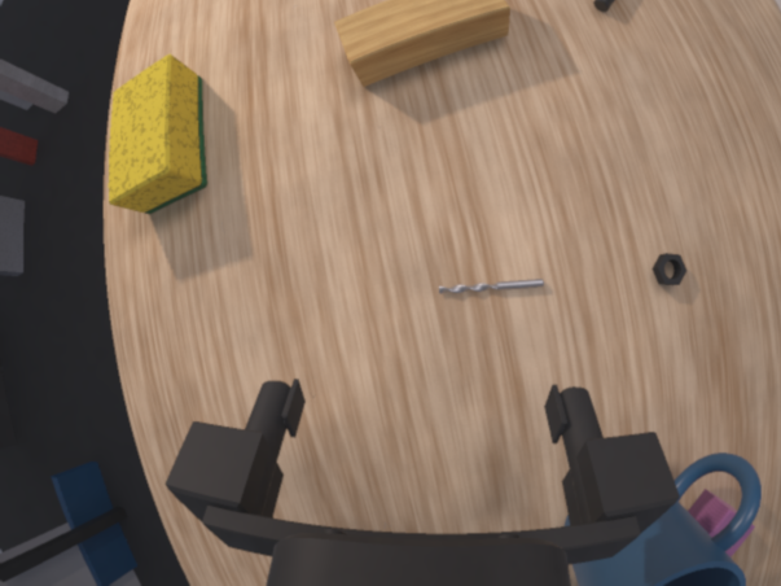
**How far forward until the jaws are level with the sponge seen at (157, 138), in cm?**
12.2 cm.

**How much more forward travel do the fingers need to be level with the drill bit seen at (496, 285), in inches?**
3.3 in.

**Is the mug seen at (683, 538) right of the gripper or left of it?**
Right.

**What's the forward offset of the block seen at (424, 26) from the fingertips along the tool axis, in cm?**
14.8 cm.

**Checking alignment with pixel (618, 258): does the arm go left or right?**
Right.

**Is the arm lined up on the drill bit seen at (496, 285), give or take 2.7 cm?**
Nope.

